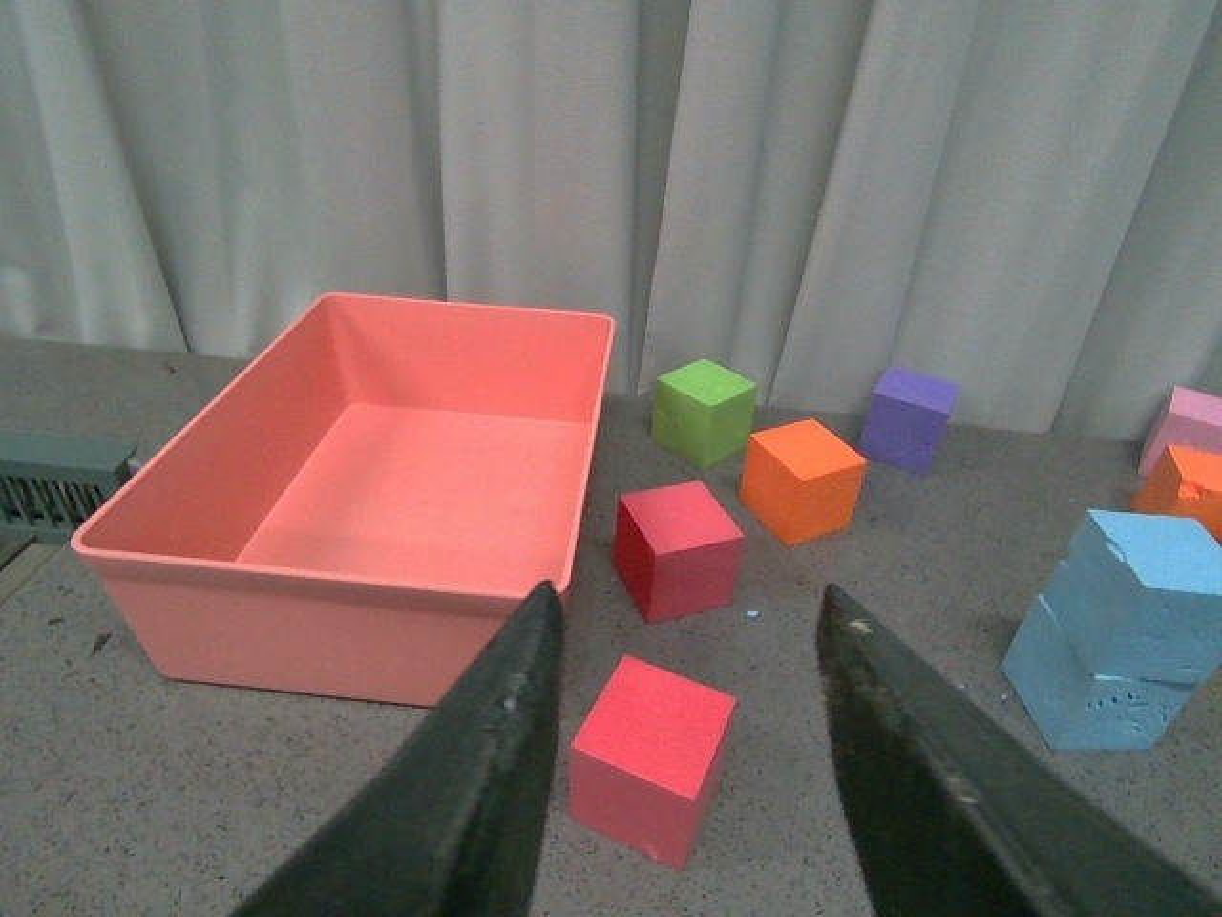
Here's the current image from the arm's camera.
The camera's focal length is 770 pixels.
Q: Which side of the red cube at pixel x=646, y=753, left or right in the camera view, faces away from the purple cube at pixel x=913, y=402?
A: left
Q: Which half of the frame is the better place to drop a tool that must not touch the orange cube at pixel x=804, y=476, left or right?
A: left
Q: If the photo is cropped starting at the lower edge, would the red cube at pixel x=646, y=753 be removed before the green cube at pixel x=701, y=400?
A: yes
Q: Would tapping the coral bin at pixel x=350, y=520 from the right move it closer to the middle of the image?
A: no
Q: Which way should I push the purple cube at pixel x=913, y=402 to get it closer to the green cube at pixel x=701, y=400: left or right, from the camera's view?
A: left
